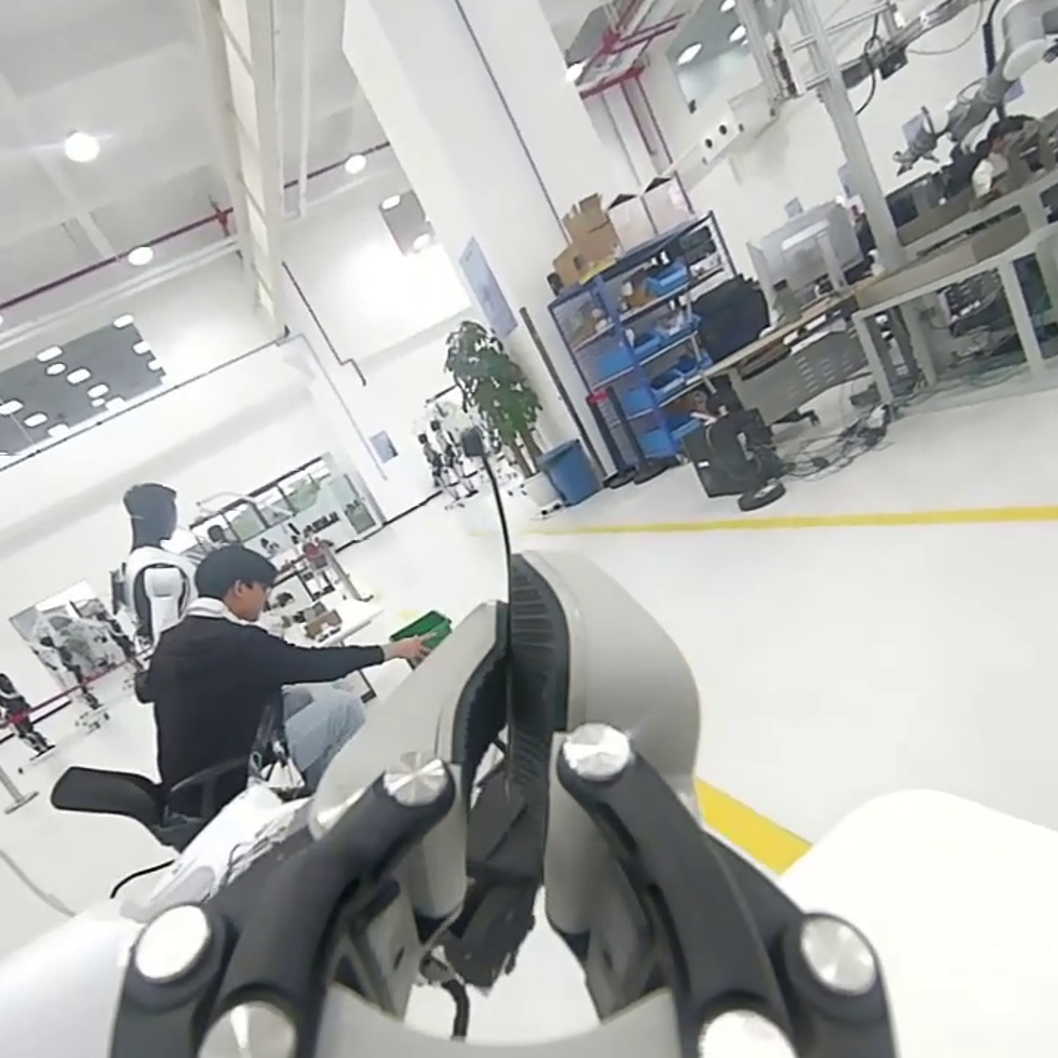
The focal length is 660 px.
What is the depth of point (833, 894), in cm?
47.5
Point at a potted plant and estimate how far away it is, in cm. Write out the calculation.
Position in the image: (489, 385)
Edges: (459, 327), (539, 464)
Span in the image = sqrt((539 - 459)^2 + (464 - 327)^2) = 159 px
Physical span: about 133.6 cm
Distance = focal length * physical span / span in the image = 660 * 133.6 / 159 = 554.6 cm
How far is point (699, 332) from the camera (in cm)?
447.3
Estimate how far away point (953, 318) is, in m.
3.70
